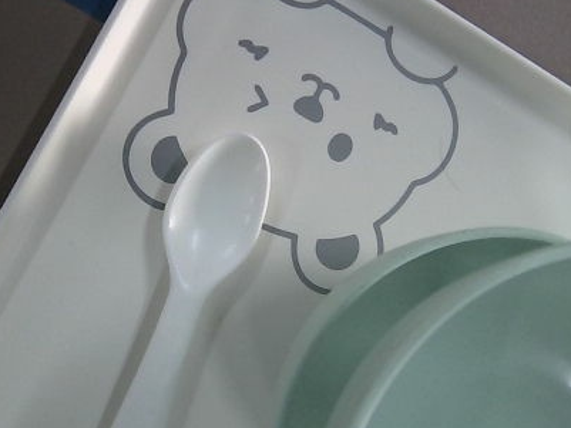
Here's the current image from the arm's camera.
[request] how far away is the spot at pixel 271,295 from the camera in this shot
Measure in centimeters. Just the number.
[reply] 23.9
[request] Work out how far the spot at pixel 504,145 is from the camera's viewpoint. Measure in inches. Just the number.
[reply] 10.1
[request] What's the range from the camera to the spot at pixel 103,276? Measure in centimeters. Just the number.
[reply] 22.4
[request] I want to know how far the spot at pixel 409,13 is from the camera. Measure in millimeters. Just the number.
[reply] 241
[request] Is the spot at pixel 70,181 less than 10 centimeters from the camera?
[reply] no
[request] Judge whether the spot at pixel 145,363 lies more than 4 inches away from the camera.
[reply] yes
